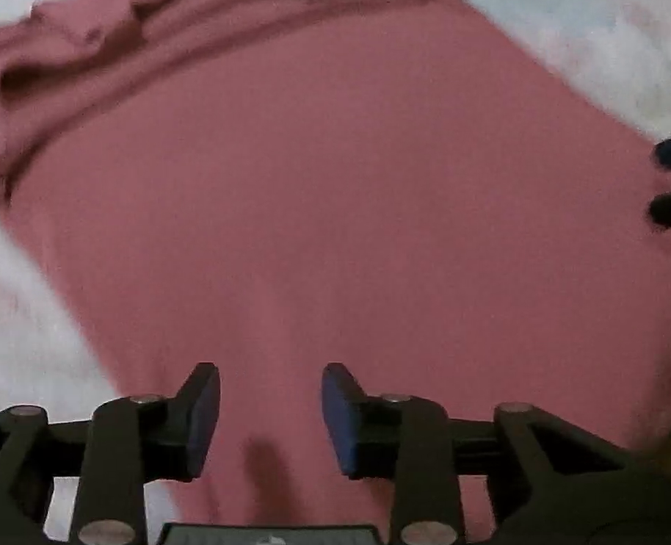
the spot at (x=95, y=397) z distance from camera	0.19 meters
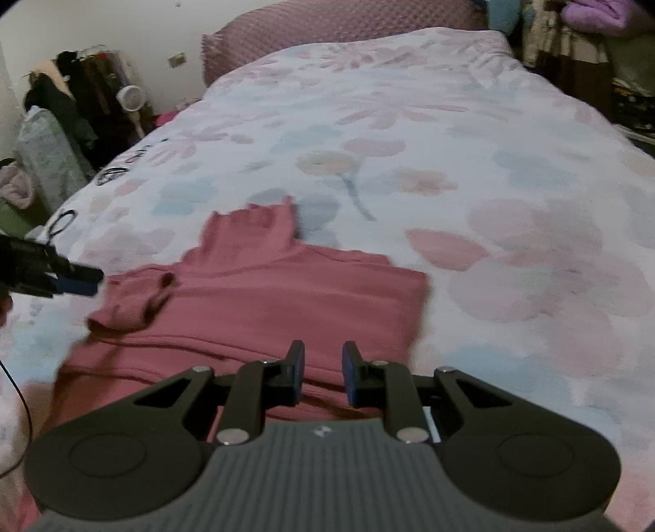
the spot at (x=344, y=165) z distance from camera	0.45 meters
